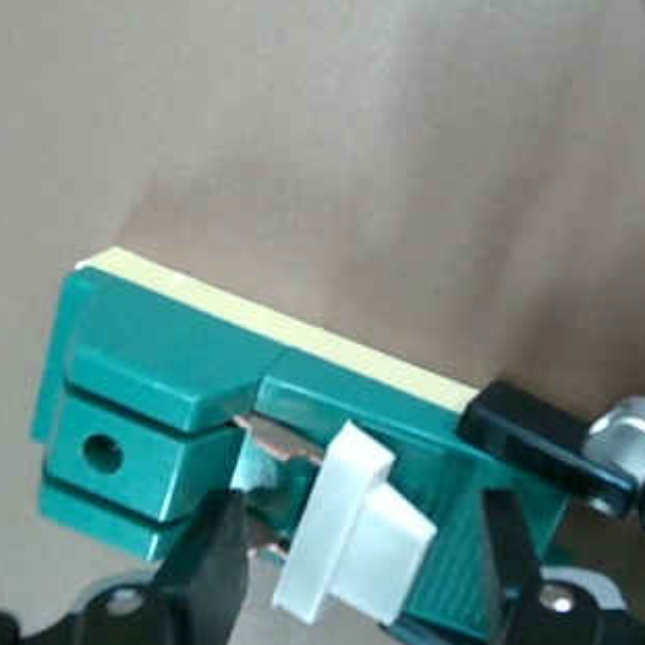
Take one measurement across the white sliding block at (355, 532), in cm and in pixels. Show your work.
Physical size ≈ 2.4 cm
Edge pixels: (304, 513), (422, 559)
Size in the image = sqrt((422 - 304)^2 + (559 - 513)^2) = 127 px
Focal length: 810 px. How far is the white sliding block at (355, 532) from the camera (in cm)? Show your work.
Depth = focal length * physical size / size in the image = 810 * 2.4 / 127 = 15.3 cm
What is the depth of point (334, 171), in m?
0.18
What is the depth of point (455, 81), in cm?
17.3
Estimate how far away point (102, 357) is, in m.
0.15
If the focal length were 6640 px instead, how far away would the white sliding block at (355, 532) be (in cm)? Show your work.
Depth = focal length * physical size / size in the image = 6640 * 2.4 / 127 = 125.5 cm
